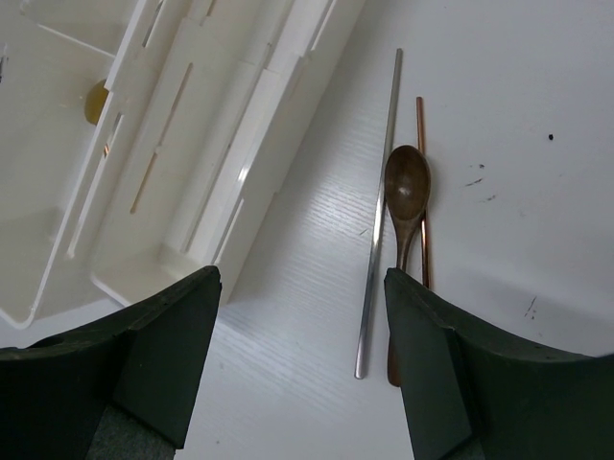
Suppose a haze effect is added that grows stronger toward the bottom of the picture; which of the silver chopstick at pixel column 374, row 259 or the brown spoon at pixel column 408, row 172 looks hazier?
the silver chopstick
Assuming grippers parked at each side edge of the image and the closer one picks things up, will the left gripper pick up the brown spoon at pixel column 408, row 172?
no
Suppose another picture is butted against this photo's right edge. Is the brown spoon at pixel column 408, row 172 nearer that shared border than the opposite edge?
yes
